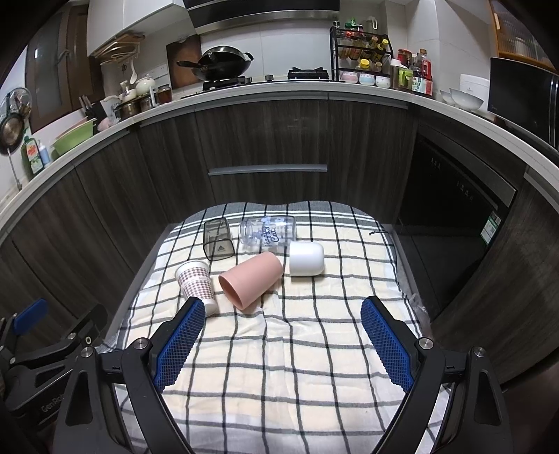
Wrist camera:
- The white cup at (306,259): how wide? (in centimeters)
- About 6.6 centimeters.
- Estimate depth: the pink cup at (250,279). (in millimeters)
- The camera is 350 millimeters from the pink cup at (250,279).
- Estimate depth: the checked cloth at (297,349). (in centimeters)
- Estimated at 31.1 centimeters.
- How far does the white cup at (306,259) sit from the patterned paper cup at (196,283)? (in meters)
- Looks like 0.201 meters.
